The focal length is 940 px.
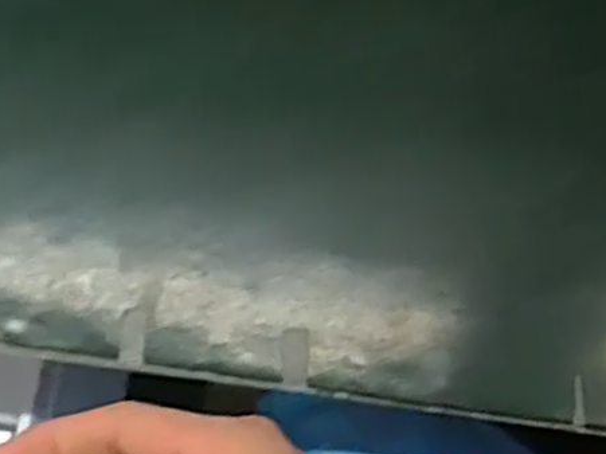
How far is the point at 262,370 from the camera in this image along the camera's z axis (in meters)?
0.400

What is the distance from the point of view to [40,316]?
42.1 cm

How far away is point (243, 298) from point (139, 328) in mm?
45

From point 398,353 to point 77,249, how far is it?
0.147 m

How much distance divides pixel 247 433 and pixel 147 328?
0.327 ft

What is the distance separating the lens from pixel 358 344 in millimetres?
395

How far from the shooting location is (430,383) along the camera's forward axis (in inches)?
15.71

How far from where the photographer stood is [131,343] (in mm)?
412

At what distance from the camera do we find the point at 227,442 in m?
0.327

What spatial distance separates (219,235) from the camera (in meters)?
0.424

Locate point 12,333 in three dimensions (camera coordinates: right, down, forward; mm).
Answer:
(-121, 46, 422)

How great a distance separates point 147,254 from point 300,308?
0.072 m

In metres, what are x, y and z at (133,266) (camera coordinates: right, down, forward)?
(-0.072, 0.018, 0.423)

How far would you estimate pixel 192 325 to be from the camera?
1.352ft

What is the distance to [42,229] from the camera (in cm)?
43.3

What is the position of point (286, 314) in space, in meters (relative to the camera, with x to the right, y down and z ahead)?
(-0.006, 0.038, 0.407)
